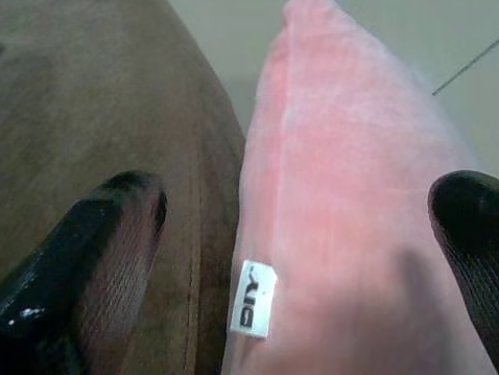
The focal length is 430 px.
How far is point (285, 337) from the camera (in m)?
0.153
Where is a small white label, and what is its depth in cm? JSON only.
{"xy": [251, 313], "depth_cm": 16.3}
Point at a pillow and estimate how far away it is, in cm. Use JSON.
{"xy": [351, 138], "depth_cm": 19.8}
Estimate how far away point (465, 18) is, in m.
0.628
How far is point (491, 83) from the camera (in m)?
0.565
